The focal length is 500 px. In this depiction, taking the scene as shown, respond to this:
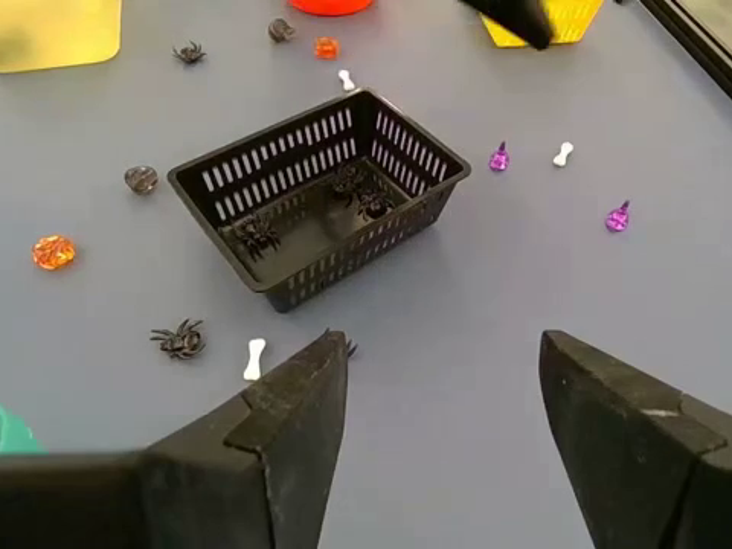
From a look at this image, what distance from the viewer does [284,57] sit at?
0.48 m

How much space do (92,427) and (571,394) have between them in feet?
0.87

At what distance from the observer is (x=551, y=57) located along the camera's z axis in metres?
0.48

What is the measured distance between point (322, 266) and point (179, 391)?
0.10 metres

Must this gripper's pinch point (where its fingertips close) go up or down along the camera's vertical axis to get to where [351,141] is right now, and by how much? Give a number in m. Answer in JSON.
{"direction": "up", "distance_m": 0.116}

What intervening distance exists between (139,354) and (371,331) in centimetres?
13.4

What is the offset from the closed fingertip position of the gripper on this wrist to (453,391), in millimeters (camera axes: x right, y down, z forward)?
(32, 48, 171)

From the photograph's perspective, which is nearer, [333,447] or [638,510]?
[638,510]

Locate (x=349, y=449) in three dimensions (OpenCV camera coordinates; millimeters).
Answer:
(-8, 91, 262)

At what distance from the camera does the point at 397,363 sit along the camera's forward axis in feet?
0.95

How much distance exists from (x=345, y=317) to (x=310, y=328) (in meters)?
0.02

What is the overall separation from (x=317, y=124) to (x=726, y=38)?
254.6 cm

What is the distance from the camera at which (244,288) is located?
0.32m

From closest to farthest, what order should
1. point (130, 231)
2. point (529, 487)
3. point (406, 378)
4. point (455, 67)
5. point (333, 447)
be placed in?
point (333, 447), point (529, 487), point (406, 378), point (130, 231), point (455, 67)

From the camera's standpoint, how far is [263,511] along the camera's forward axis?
0.06 metres

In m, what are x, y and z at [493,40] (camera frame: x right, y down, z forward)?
(0.130, -0.238, 0.497)

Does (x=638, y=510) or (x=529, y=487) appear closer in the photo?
(x=638, y=510)

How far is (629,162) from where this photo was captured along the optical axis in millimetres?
389

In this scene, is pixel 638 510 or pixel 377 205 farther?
pixel 377 205

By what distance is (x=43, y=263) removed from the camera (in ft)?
1.08

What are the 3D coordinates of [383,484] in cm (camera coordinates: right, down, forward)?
(0.9, 10.5, 25.1)

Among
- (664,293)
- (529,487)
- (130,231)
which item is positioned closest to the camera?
(529,487)

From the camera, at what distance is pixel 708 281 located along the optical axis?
1.051ft

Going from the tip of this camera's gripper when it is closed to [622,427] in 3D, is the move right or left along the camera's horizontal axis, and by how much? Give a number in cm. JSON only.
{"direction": "right", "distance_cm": 2.1}

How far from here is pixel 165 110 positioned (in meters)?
0.43

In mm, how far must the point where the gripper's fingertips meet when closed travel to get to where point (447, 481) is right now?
169

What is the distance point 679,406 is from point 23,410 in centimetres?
31.5
